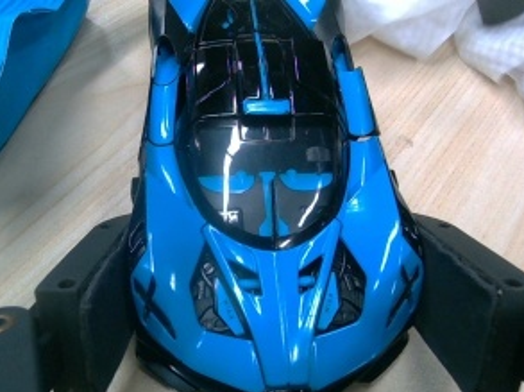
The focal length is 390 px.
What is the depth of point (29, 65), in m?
0.125
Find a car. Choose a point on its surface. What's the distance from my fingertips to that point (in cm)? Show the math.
Where the fingertips would meet: at (266, 240), depth ≈ 11.4 cm
Car: at (276, 269), depth ≈ 8.6 cm
Forward = object depth − fingertip depth = 8.6 − 11.4 = -2.8 cm
Right of the fingertips ≈ 0.0 cm
Down from the fingertips ≈ 0.4 cm
Distance = √(forward² + right² + down²) = √((-2.8)² + 0.0² + 0.4²) = 2.8 cm
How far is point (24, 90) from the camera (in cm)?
12.7
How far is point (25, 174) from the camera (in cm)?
12.3
